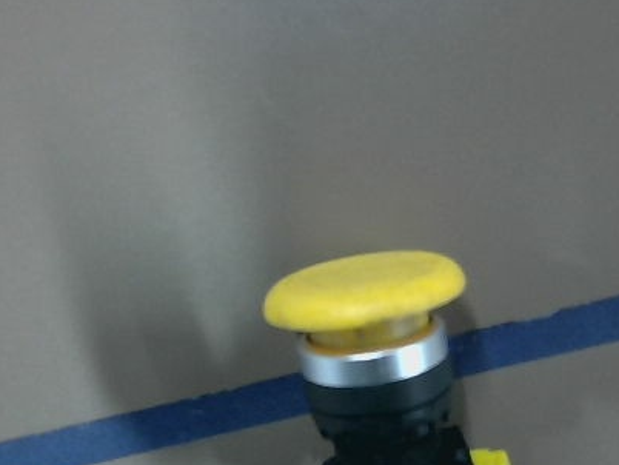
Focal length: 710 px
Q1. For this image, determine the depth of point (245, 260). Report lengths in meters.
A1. Maybe 0.158 m.

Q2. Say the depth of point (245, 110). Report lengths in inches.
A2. It's roughly 6.1 in from the lens.

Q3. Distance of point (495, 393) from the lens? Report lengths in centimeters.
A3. Roughly 15.7 cm from the viewpoint.

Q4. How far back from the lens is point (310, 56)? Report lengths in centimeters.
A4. The depth is 15.3 cm.

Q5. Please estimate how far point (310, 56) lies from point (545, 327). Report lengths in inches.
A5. They're about 3.1 in apart.

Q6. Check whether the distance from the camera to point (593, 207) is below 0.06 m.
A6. No.

